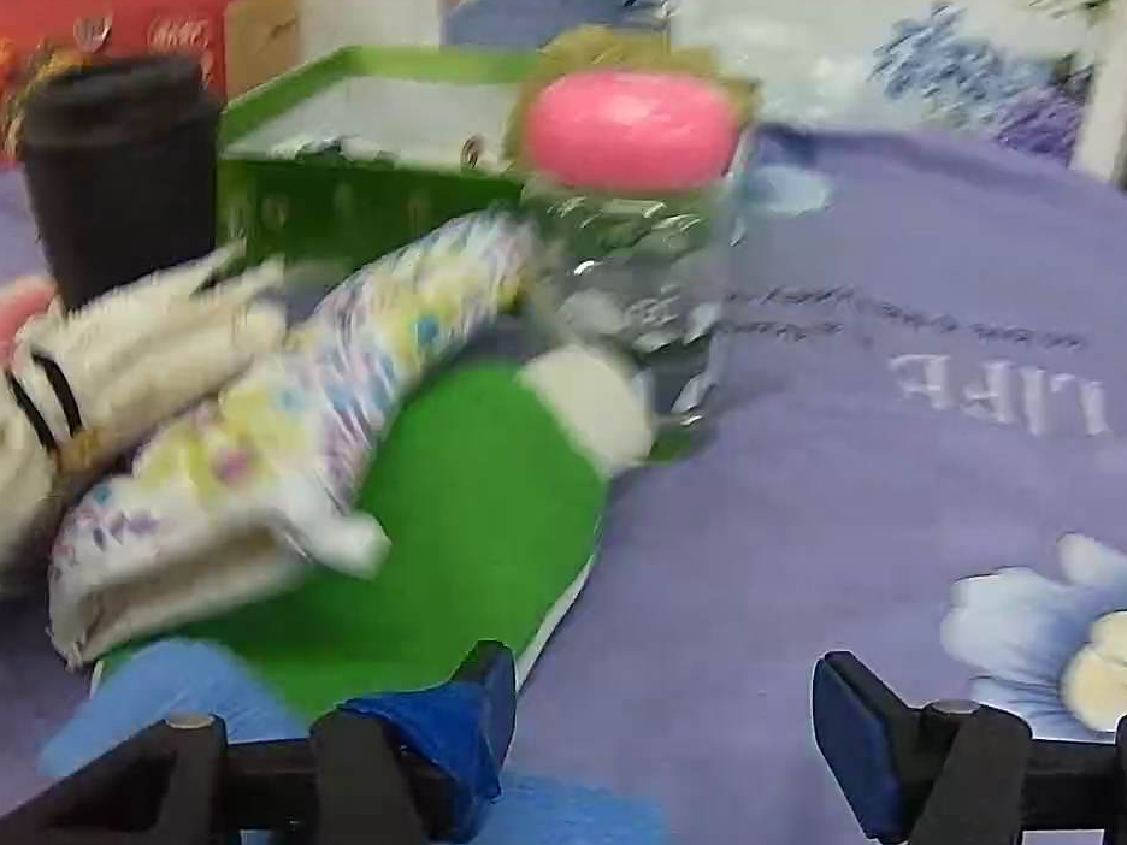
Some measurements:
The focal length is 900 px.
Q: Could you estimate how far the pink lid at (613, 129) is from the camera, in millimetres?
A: Roughly 255 millimetres.
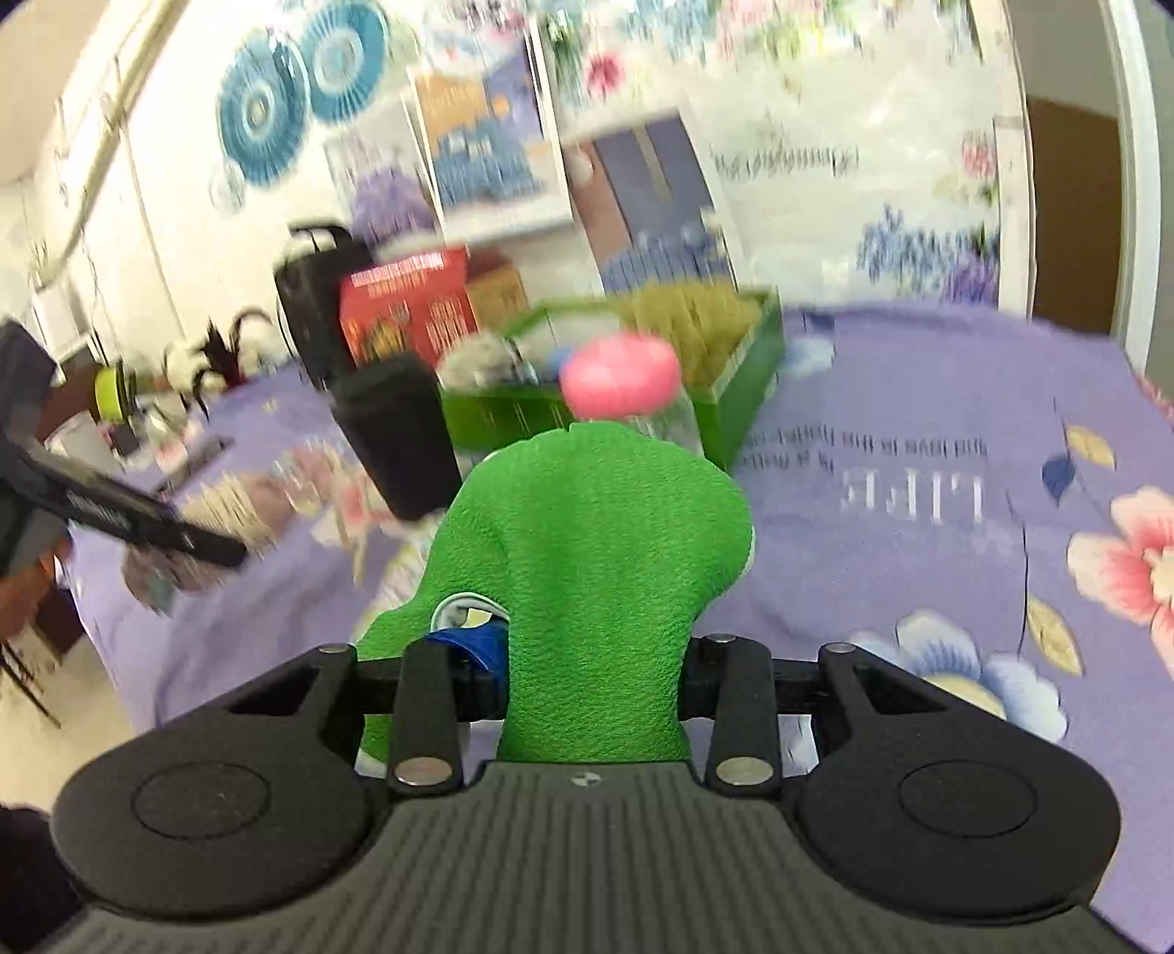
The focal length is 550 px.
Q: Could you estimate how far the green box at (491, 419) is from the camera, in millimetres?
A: Roughly 465 millimetres.
